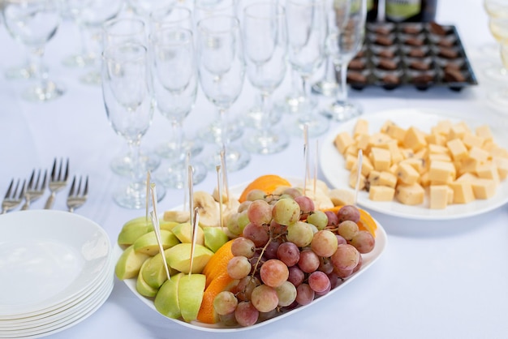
[INFO] the champagne flute at column 129, row 112 actual length: 0.194 m
[INFO] longest extent of the fruit platter at column 249, row 252: 0.273 m
[INFO] the silver fork at column 57, row 182 width (real): 0.022 m
